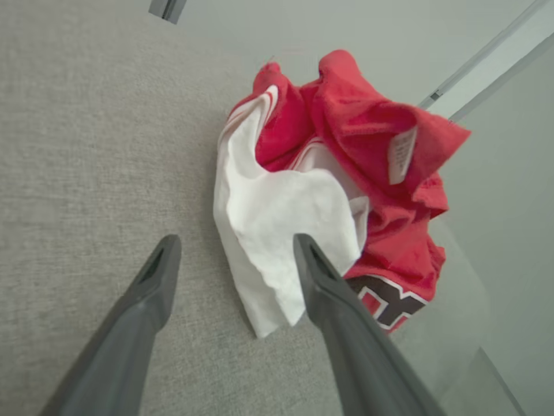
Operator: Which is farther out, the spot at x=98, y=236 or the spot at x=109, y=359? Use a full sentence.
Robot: Seen from the camera, of the spot at x=98, y=236 and the spot at x=109, y=359 the further one is the spot at x=98, y=236.
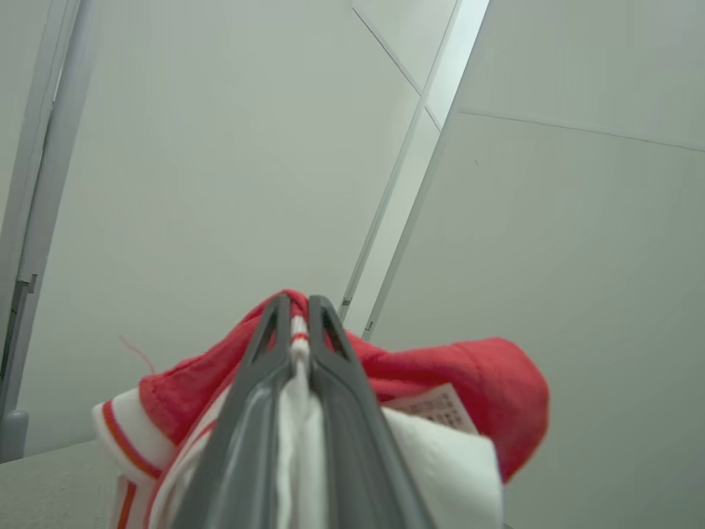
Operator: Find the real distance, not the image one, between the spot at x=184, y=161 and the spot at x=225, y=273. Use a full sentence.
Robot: The segment joining the spot at x=184, y=161 and the spot at x=225, y=273 has a length of 28.1cm.
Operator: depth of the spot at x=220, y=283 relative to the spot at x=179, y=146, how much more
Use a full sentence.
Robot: The distance from the camera to the spot at x=220, y=283 minus the distance to the spot at x=179, y=146 comes out to 18.5cm.
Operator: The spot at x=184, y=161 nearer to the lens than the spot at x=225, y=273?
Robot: Yes
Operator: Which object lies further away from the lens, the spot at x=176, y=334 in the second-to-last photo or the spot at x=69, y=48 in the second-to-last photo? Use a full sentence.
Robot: In terms of distance to the camera, between the spot at x=176, y=334 in the second-to-last photo and the spot at x=69, y=48 in the second-to-last photo the larger belongs to the spot at x=69, y=48 in the second-to-last photo.
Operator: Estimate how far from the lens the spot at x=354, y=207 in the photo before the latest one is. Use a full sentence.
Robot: The depth of the spot at x=354, y=207 in the photo before the latest one is 15.6cm.
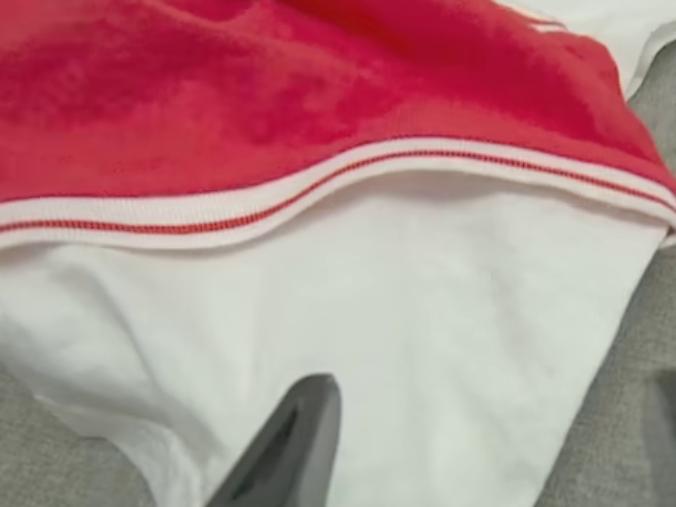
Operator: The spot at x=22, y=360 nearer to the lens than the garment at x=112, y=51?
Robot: Yes
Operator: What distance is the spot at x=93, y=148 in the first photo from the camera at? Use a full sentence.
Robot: The spot at x=93, y=148 in the first photo appears at a camera distance of 13.9cm.
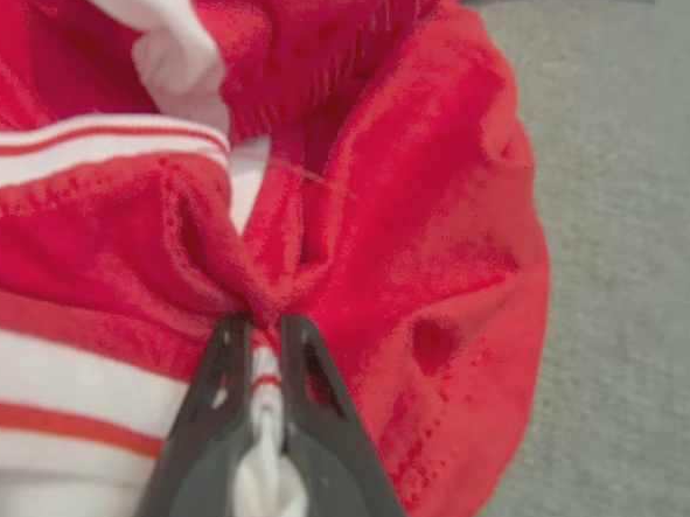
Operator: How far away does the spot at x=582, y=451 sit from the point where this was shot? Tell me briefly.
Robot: The spot at x=582, y=451 lies at roughly 11.0cm from the camera.
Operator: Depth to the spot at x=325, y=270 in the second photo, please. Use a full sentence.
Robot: The depth of the spot at x=325, y=270 in the second photo is 118.6cm.
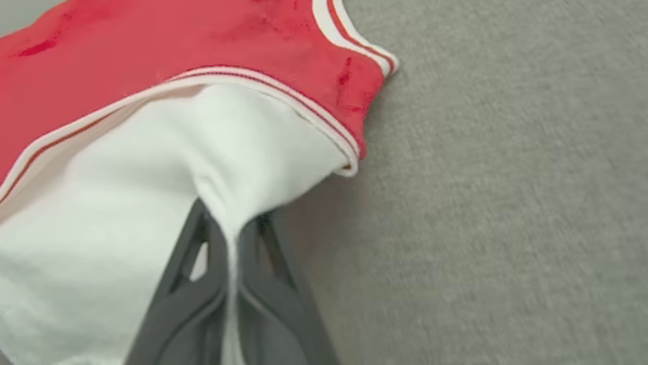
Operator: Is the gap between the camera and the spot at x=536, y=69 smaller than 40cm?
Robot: Yes
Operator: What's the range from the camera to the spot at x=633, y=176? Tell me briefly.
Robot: Measured from the camera, the spot at x=633, y=176 is 17.8cm away.
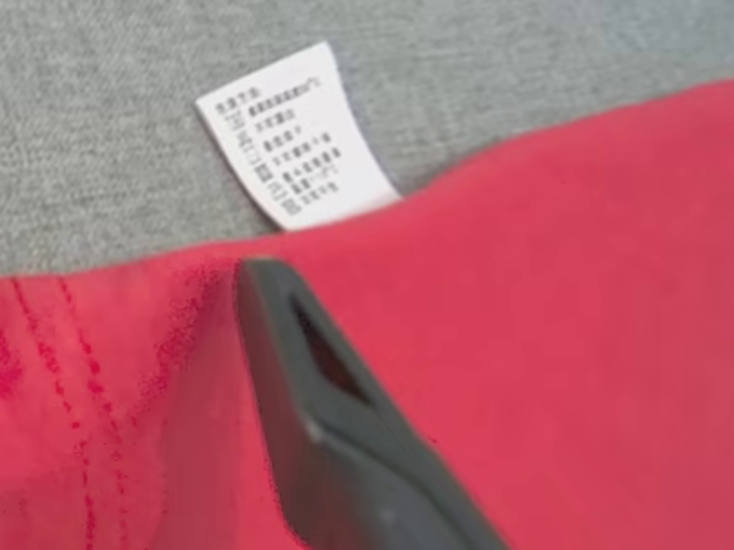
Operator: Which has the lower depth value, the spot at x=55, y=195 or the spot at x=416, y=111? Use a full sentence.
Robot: Of the two, the spot at x=55, y=195 and the spot at x=416, y=111, the one nearest the camera is the spot at x=55, y=195.
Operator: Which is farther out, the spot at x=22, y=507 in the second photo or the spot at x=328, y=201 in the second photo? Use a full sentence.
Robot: Looking at the spot at x=22, y=507 in the second photo and the spot at x=328, y=201 in the second photo, the one further back is the spot at x=328, y=201 in the second photo.
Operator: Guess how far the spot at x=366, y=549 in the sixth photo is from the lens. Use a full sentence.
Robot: The camera sees the spot at x=366, y=549 in the sixth photo at a depth of 7.7cm.
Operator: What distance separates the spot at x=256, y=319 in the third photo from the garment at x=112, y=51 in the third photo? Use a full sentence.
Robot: The garment at x=112, y=51 in the third photo lies at a distance from the spot at x=256, y=319 in the third photo of about 8.6cm.
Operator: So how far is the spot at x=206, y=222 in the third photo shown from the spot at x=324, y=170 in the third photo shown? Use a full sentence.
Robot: As the crow flies, the spot at x=206, y=222 in the third photo shown to the spot at x=324, y=170 in the third photo shown is 2.7cm.
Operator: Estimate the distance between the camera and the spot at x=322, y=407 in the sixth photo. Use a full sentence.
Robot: The depth at the spot at x=322, y=407 in the sixth photo is 8.7cm.
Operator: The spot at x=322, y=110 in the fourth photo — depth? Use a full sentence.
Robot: The spot at x=322, y=110 in the fourth photo has a depth from the camera of 12.6cm.
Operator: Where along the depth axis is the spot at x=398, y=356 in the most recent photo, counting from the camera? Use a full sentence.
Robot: Seen from the camera, the spot at x=398, y=356 in the most recent photo lies at a depth of 14.1cm.
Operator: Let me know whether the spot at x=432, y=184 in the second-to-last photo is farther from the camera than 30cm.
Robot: No
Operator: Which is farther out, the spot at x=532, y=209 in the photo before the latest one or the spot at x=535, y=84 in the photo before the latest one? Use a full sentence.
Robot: Between the spot at x=532, y=209 in the photo before the latest one and the spot at x=535, y=84 in the photo before the latest one, the one lying at greater depth is the spot at x=535, y=84 in the photo before the latest one.
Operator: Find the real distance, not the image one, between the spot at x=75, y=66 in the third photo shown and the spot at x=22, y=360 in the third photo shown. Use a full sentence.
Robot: The distance of the spot at x=75, y=66 in the third photo shown from the spot at x=22, y=360 in the third photo shown is about 7.9cm.
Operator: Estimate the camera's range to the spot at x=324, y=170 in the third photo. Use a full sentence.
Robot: The image puts the spot at x=324, y=170 in the third photo at a depth of 17.0cm.
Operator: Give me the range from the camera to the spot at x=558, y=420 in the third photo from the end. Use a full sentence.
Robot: The depth of the spot at x=558, y=420 in the third photo from the end is 11.2cm.
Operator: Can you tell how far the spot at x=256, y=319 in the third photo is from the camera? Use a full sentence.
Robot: The spot at x=256, y=319 in the third photo is at a depth of 15.4cm.
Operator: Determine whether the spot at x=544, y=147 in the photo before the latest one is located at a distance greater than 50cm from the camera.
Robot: No
